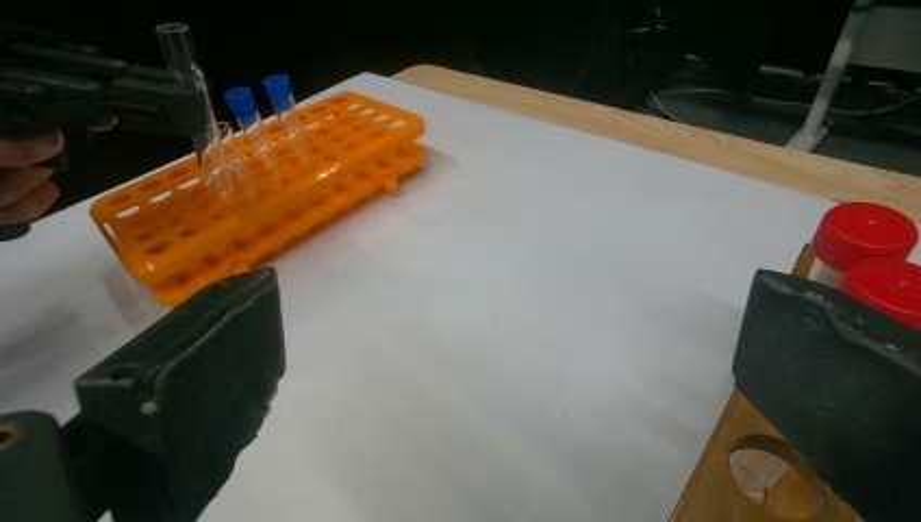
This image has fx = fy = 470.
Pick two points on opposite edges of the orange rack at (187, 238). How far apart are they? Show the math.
Actual size: about 24.0 cm
Opposite edges: (119, 259), (418, 117)
Apparent size = sqrt((418 - 119)^2 + (259 - 117)^2) = 331 px
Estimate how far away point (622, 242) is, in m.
0.326
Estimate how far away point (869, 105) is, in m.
1.544
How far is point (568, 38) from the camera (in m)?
1.482
